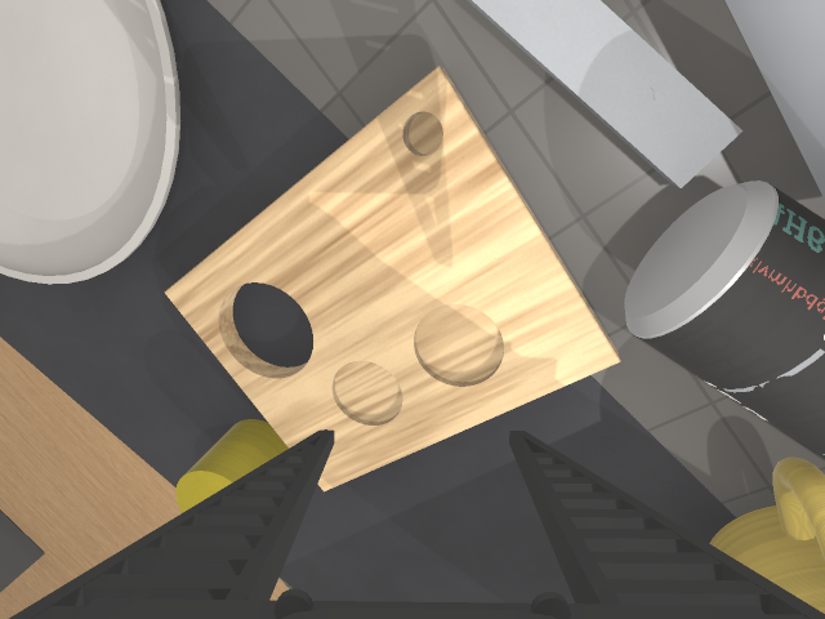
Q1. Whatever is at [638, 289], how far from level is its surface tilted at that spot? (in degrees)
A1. 90

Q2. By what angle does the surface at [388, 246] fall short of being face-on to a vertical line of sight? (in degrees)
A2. 0

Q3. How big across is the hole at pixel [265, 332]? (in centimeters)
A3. 4

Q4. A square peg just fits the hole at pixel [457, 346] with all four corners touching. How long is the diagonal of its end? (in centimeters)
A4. 4

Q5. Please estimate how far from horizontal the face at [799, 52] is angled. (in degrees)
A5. 90

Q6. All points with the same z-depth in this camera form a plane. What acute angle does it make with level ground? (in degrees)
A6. 25

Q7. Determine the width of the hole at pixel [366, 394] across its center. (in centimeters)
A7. 3

